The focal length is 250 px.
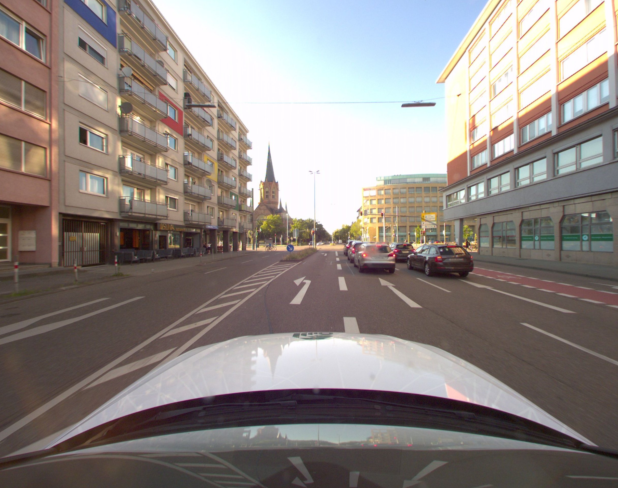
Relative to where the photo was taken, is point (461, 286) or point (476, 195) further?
point (476, 195)

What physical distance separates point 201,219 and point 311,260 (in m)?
13.8

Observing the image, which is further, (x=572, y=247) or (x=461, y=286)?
(x=572, y=247)

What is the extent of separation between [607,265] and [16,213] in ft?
104

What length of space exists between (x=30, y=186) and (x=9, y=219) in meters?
2.62

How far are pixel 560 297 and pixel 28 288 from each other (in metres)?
16.8

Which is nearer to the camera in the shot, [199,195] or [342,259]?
[342,259]

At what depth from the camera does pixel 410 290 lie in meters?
7.87

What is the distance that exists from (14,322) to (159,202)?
17.9 meters

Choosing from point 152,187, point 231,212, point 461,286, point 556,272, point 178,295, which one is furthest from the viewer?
point 231,212

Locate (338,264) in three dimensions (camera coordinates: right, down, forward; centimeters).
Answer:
(200, 137, 1679)

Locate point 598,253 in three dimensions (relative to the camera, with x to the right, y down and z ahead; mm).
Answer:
(16419, 510, 13972)

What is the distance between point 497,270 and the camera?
44.5 feet

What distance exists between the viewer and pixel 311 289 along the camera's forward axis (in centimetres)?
802

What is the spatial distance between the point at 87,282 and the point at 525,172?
2860 cm

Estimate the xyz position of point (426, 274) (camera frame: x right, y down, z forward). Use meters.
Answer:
(5.55, 1.45, 11.73)

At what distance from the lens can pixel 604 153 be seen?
13.1m

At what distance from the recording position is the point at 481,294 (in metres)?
7.44

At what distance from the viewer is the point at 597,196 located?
45.5ft

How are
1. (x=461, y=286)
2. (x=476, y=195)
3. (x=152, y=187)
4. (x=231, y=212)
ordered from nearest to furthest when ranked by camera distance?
(x=461, y=286) → (x=152, y=187) → (x=476, y=195) → (x=231, y=212)

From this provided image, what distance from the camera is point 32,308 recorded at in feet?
21.1

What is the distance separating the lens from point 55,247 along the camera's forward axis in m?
12.9

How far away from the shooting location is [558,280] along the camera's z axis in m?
10.2
